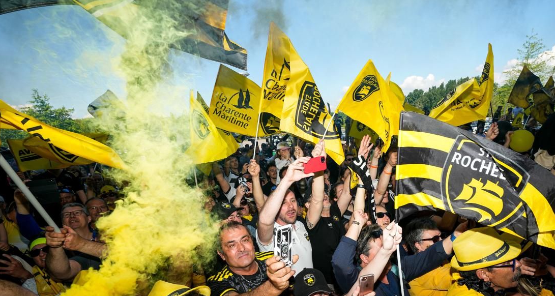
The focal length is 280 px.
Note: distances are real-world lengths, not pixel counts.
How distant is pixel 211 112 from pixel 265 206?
12.2 ft

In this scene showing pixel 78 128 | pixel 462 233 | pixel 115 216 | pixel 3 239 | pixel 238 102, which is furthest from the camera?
pixel 238 102

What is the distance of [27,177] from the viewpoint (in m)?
10.8

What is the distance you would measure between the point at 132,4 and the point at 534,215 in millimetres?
4508

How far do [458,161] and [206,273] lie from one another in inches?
127

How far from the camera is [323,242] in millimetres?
3972

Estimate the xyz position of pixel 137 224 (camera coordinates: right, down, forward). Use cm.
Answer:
(-130, 70, 263)

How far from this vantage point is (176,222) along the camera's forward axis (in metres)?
2.95

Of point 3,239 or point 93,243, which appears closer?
point 93,243

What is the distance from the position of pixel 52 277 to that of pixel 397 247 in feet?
12.5

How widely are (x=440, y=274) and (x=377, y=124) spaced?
8.09 feet

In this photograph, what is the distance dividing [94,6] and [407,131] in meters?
3.42

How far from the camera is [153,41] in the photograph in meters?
3.21

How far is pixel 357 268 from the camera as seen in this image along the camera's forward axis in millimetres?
3028

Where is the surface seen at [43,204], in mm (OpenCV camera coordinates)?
(-5269, 1264, 6399)

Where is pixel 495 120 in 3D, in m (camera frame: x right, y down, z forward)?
(15.83, -2.02, 20.47)

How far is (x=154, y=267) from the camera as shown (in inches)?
105

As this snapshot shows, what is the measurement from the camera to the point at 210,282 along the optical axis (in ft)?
9.78

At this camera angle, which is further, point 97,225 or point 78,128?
point 78,128

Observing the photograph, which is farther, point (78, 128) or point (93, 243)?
point (78, 128)

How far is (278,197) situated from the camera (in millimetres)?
3194

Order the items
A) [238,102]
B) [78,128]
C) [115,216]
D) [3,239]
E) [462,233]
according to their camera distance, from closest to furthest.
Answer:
[115,216]
[462,233]
[3,239]
[78,128]
[238,102]

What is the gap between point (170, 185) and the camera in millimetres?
3037
